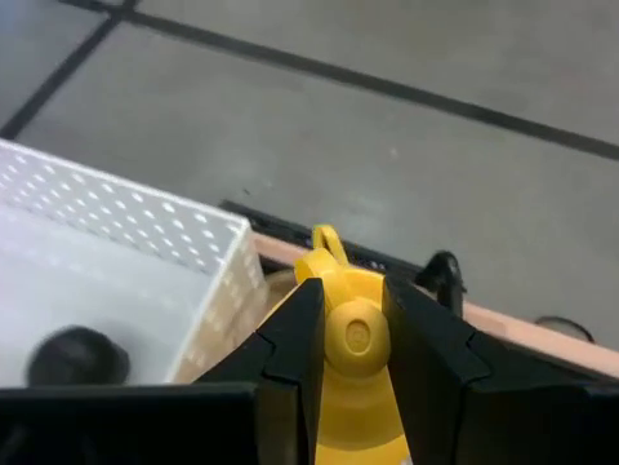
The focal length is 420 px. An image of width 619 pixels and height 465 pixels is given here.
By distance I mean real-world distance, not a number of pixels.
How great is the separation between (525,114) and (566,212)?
1.420 feet

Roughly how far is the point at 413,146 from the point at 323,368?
4.871 ft

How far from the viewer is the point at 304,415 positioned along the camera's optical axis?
0.065 metres

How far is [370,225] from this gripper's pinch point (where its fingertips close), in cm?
124.9

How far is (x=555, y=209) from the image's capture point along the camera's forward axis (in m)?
1.381

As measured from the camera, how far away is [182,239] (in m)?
0.276

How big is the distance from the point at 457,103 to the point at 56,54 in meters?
1.585

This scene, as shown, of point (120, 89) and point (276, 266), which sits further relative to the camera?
point (120, 89)

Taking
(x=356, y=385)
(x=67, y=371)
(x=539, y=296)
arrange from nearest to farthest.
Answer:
(x=356, y=385) → (x=67, y=371) → (x=539, y=296)

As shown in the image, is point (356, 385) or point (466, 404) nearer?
point (466, 404)

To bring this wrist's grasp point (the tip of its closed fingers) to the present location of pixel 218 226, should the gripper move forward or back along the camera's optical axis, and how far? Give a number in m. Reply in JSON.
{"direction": "forward", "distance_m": 0.131}

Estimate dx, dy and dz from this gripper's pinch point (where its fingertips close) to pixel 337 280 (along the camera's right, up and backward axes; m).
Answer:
(-0.006, 0.005, -0.003)

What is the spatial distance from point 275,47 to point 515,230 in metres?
1.159

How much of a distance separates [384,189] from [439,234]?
232 mm

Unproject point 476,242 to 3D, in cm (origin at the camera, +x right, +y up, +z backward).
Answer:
(53.1, -3.1, -132.2)

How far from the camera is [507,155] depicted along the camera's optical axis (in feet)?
4.858

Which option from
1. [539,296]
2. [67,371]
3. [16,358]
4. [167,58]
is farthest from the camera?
[167,58]

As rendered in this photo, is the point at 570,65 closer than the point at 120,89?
No

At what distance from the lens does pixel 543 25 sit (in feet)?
5.941

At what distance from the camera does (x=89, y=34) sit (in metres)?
1.729

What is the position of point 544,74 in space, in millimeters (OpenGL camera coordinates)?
(961, 645, -1673)

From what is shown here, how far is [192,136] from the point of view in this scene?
1495 mm

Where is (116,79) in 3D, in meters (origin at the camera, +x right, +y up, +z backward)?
(-0.736, 0.584, -1.614)

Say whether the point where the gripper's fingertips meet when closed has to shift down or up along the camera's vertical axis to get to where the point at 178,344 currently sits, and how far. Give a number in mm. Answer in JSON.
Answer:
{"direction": "down", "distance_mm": 64}

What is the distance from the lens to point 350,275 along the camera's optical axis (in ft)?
0.375

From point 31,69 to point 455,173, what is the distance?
164.9 cm

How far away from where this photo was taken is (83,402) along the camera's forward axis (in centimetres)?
3.5
